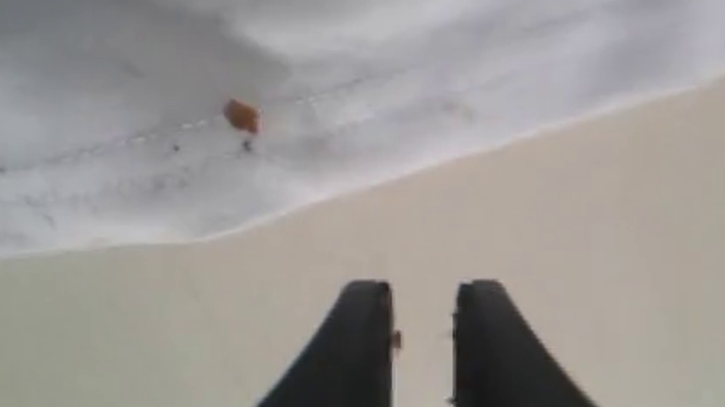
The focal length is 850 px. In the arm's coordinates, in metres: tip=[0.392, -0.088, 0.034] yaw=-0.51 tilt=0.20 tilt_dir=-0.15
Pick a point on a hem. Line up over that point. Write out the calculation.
Hem: at (387, 148)
Going straight down, the gripper lands at: (366, 186)
Gap right in the picture: about 0.005 m
Gap up in the picture: about 0.008 m
Picture right, in the arm's axes = (cos(yaw), sin(yaw)) = (cos(-0.51), sin(-0.51)) = (0.873, -0.488)
Picture up, in the arm's axes = (-sin(yaw), cos(yaw)) = (0.488, 0.873)
Move = gap right * picture right + gap up * picture up = 0.005 * (0.873, -0.488) + 0.008 * (0.488, 0.873) = (0.008, 0.005) m
Goal = tip + move = (0.392, -0.088) + (0.008, 0.005) = (0.400, -0.083) m
Distance to move = sqrt(0.008^2 + 0.005^2) = 0.009 m
Lined up before the move (within 0.02 m)? 0.009 < 0.02, so yes
